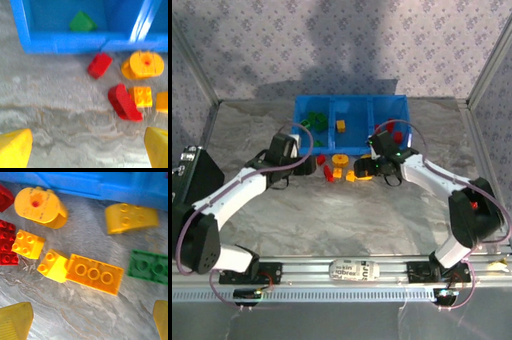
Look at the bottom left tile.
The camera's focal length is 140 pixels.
wrist-cam fingertip alignment to the blue tray at [119, 186] = 2.5 cm to the right / 7.7 cm up
TCP approach distance the blue tray at [119, 186] = 7.3 cm
